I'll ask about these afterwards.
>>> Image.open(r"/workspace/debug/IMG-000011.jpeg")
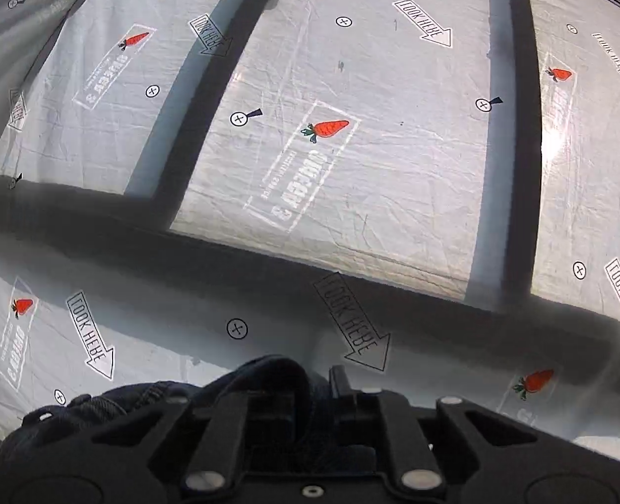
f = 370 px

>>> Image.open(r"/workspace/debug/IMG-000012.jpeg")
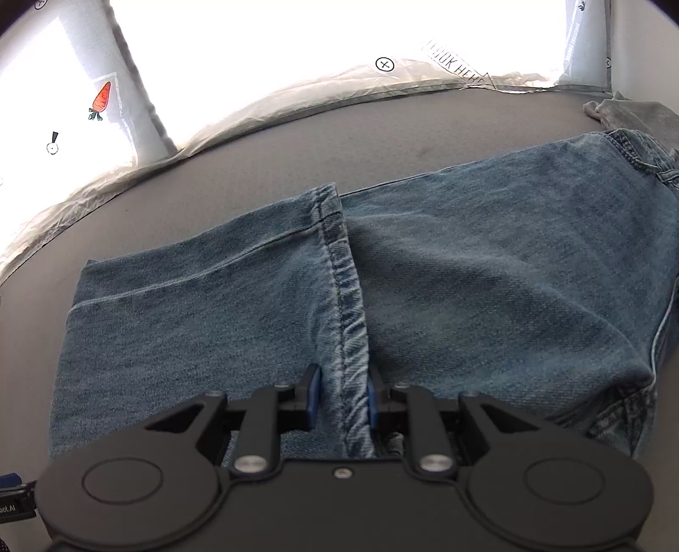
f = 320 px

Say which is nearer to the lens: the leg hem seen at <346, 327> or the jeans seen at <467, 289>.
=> The leg hem.
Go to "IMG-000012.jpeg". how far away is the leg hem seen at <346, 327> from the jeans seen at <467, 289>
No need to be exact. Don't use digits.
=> Seventy millimetres.
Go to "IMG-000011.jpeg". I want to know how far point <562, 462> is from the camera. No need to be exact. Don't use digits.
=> Forty-nine millimetres.
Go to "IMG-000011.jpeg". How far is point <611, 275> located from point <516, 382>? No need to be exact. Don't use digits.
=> Two hundred fifty-four millimetres.
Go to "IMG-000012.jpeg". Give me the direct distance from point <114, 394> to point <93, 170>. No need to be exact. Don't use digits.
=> Four hundred seventy-eight millimetres.
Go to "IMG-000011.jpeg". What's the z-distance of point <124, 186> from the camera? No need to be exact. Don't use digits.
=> Five hundred sixty-five millimetres.
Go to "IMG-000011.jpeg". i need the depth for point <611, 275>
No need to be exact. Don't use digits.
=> Four hundred sixty-six millimetres.
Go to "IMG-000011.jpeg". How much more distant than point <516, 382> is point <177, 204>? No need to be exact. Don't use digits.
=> Ninety-six millimetres.
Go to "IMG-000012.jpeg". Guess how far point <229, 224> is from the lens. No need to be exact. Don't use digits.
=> Two hundred twenty-nine millimetres.
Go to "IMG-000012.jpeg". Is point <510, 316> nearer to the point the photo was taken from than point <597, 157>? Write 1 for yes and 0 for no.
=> 1
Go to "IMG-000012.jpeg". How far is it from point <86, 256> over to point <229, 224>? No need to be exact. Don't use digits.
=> Two hundred ninety-six millimetres.
